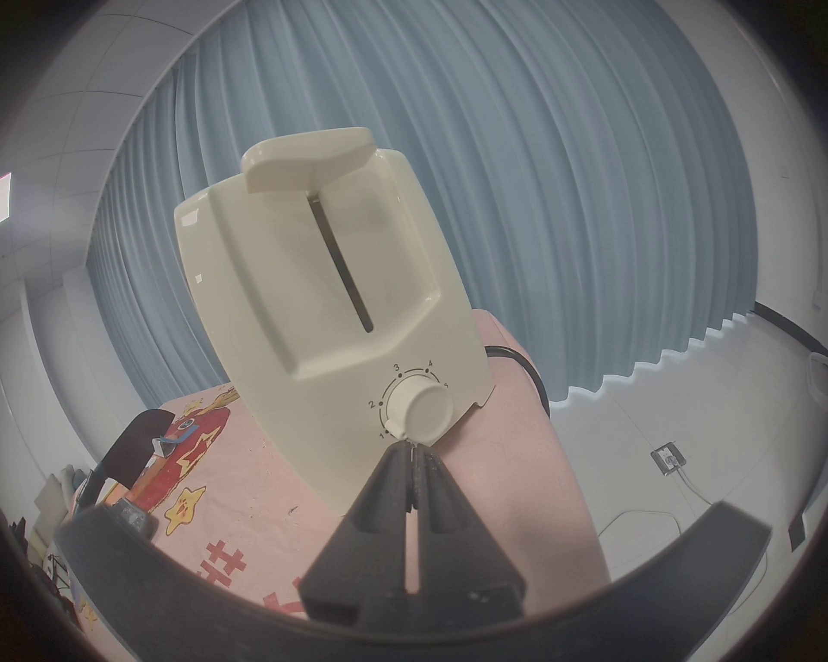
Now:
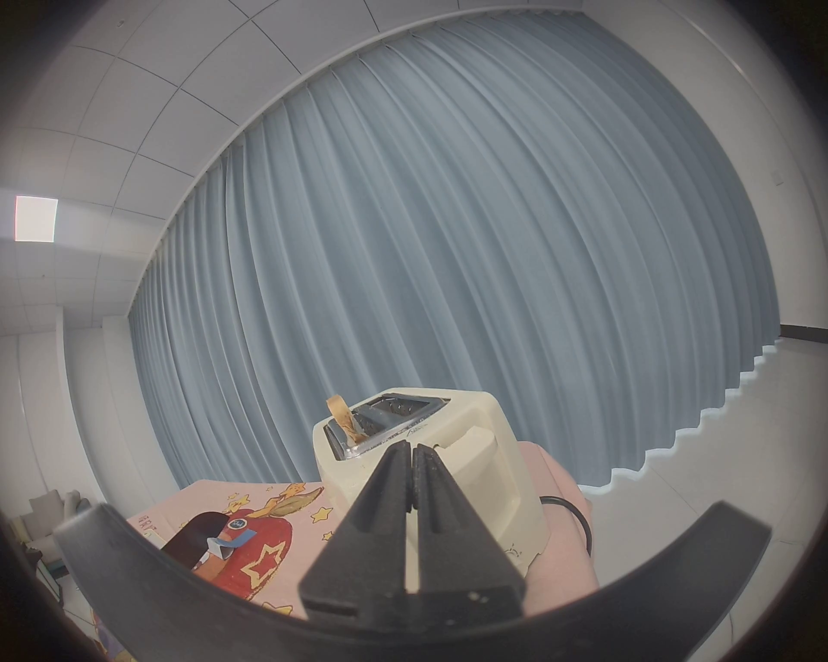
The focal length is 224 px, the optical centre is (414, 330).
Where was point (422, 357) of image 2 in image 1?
hidden
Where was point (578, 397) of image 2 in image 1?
[542, 306]
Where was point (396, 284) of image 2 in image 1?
hidden
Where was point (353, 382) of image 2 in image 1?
hidden
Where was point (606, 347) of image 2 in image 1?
[575, 259]
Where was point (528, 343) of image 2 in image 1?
[494, 242]
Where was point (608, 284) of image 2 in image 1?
[585, 195]
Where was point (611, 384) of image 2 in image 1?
[577, 299]
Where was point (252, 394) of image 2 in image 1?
hidden
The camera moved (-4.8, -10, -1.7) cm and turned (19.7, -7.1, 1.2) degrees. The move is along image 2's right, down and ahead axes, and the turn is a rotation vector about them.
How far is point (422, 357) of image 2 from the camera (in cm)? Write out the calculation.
In image 1: hidden, so can't triangulate
Depth ≈ 81.5 cm
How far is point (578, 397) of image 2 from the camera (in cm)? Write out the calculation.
In image 1: (542, 306)
Lens distortion: too large to triangulate
Depth ≈ 71.1 cm
